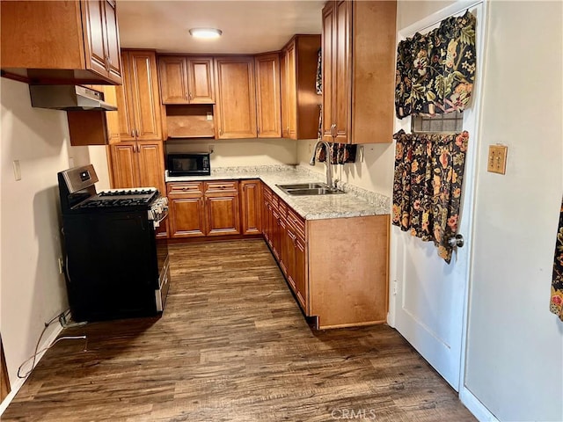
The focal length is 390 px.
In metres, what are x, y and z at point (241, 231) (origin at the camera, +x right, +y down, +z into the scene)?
(-0.53, 0.28, 5.19)

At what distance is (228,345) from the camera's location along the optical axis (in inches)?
106

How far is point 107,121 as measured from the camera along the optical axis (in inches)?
138

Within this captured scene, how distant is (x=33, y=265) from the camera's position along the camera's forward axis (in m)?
2.57

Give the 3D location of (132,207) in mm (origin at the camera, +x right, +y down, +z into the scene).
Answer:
(-1139, -24, 2980)

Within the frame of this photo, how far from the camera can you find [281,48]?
15.1 ft

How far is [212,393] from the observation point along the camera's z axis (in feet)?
7.18

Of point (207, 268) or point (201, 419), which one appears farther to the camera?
point (207, 268)

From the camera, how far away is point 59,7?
2006 mm

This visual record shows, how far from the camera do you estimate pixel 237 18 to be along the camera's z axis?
128 inches

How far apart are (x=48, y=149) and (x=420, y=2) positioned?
2693 mm

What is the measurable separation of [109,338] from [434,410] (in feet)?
7.17

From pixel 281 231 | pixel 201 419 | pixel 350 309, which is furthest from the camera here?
pixel 281 231

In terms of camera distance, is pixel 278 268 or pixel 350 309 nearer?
pixel 350 309

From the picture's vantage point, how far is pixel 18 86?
2436mm

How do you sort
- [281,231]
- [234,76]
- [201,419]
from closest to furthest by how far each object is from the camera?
[201,419]
[281,231]
[234,76]

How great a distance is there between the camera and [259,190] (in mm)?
5086

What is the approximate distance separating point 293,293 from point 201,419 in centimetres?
161

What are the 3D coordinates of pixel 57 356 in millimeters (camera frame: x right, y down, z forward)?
(-1483, 964, 2584)

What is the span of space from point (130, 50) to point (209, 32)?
1352mm

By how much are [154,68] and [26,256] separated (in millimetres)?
2923

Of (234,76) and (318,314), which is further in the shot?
(234,76)

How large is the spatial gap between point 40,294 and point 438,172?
265 centimetres
